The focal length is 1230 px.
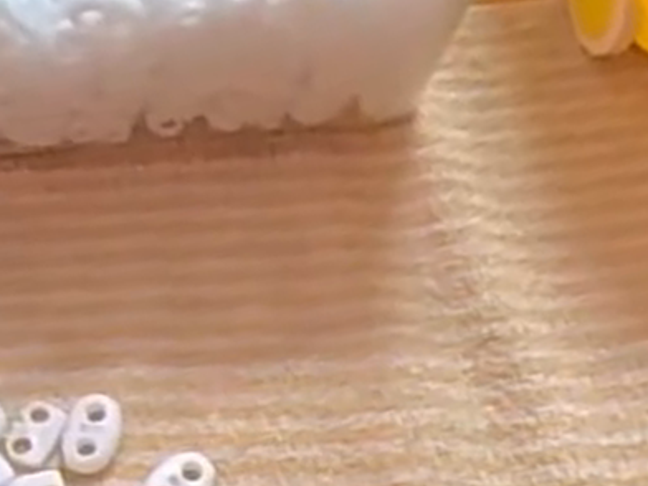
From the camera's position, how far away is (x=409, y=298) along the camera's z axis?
36.9 centimetres

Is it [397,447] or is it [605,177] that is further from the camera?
[605,177]

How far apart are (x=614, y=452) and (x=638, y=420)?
0.043 ft

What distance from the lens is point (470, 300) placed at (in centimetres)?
36.7

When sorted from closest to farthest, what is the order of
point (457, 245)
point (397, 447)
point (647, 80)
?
1. point (397, 447)
2. point (457, 245)
3. point (647, 80)

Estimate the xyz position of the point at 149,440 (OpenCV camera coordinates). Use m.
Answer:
(-0.049, 0.055, 0.340)

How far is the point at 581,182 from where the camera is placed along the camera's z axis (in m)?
0.394

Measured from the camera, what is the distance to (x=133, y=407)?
34.4cm

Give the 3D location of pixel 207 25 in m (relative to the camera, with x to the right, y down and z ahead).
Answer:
(-0.031, -0.057, 0.323)

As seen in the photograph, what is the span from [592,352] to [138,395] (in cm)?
13.2

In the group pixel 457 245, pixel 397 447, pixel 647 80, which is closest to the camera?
pixel 397 447

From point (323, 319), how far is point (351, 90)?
0.069 metres

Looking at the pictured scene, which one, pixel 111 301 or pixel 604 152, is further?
pixel 604 152

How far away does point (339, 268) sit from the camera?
14.69 inches

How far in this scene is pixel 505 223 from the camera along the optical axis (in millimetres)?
383

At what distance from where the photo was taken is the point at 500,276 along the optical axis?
37.0 cm

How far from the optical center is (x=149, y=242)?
1.234 feet

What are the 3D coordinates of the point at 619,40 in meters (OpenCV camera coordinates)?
(0.094, -0.065, 0.406)

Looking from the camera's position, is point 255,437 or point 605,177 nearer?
point 255,437

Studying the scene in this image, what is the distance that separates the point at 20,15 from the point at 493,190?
6.11 inches

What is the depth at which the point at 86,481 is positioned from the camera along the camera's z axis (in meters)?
0.331

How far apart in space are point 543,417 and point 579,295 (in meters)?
0.044

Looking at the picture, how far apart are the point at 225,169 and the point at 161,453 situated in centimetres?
9.7
